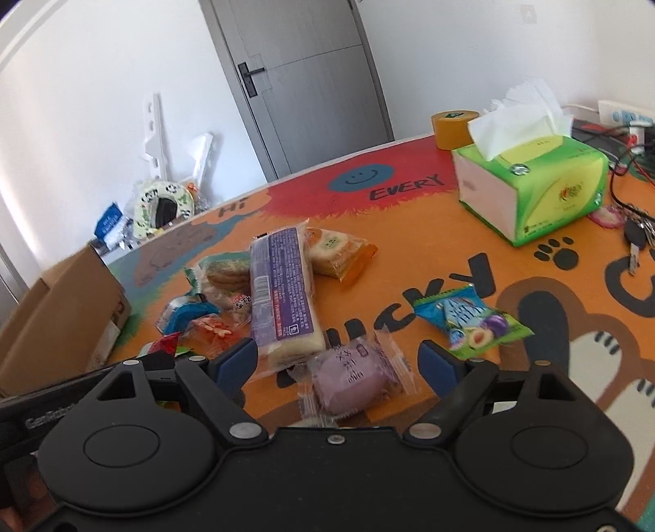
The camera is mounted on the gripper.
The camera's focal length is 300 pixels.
Question: What is the distance between the camera and the surface at (272, 114)? [centimetres] No need to be exact.
Answer: The camera is 161cm from the surface at (272, 114).

Question: Depth reading at the purple cake at pixel (349, 382)? [centimetres] No need to be exact.
Answer: It's 14cm away.

Question: Do you think the blue-green plum candy packet at pixel (471, 323) or the yellow tape roll at pixel (452, 127) is closer to the camera?
Answer: It's the blue-green plum candy packet.

Question: whats closer to the camera the surface at (583, 156) or the surface at (364, 220)
Answer: It's the surface at (583, 156).

Question: How much farther from the viewer is the surface at (130, 70) than the green tissue box at pixel (532, 184)? [centimetres] No need to be exact.
Answer: Something like 104cm.

Question: Tell me the distance from the viewpoint to the surface at (143, 102). [centimetres] No need to be exact.
Answer: Depth: 136cm.

